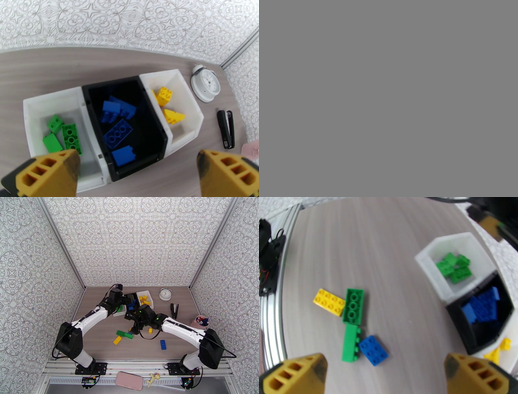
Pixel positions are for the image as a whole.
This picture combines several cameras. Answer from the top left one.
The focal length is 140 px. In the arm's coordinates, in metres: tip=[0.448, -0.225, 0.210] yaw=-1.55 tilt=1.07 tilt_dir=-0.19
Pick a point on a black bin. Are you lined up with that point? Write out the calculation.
Black bin: at (152, 129)
Going straight down, the gripper lands at: (109, 164)
Error right in the image ≈ 0.085 m
Error up in the image ≈ 0.071 m
Image right, in the arm's axes = (cos(yaw), sin(yaw)) = (cos(-1.55), sin(-1.55)) = (0.021, -1.000)
Image up, in the arm's axes = (-sin(yaw), cos(yaw)) = (1.000, 0.021)
Move = error right × image right + error up × image up = 0.085 × (0.021, -1.000) + 0.071 × (1.000, 0.021) = (0.073, -0.084) m
New position = tip + move = (0.448, -0.225) + (0.073, -0.084) = (0.521, -0.309) m
Distance to move = √(0.073² + (-0.084)²) = 0.111 m
Lined up (within 0.02 m)? 0.111 ≥ 0.02, so no
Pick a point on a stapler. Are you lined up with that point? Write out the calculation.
Stapler: at (226, 128)
Going straight down, the gripper lands at: (109, 164)
Error right in the image ≈ 0.396 m
Error up in the image ≈ 0.093 m
Image right, in the arm's axes = (cos(yaw), sin(yaw)) = (cos(-1.55), sin(-1.55)) = (0.021, -1.000)
Image up, in the arm's axes = (-sin(yaw), cos(yaw)) = (1.000, 0.021)
Move = error right × image right + error up × image up = 0.396 × (0.021, -1.000) + 0.093 × (1.000, 0.021) = (0.101, -0.394) m
New position = tip + move = (0.448, -0.225) + (0.101, -0.394) = (0.549, -0.619) m
Distance to move = √(0.101² + (-0.394)²) = 0.407 m
Lined up (within 0.02 m)? 0.407 ≥ 0.02, so no
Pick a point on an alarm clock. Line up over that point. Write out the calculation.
Alarm clock: at (206, 82)
Going straight down, the gripper lands at: (109, 164)
Error right in the image ≈ 0.309 m
Error up in the image ≈ 0.249 m
Image right, in the arm's axes = (cos(yaw), sin(yaw)) = (cos(-1.55), sin(-1.55)) = (0.021, -1.000)
Image up, in the arm's axes = (-sin(yaw), cos(yaw)) = (1.000, 0.021)
Move = error right × image right + error up × image up = 0.309 × (0.021, -1.000) + 0.249 × (1.000, 0.021) = (0.255, -0.304) m
New position = tip + move = (0.448, -0.225) + (0.255, -0.304) = (0.703, -0.529) m
Distance to move = √(0.255² + (-0.304)²) = 0.397 m
Lined up before moving (within 0.02 m)? 0.397 ≥ 0.02, so no
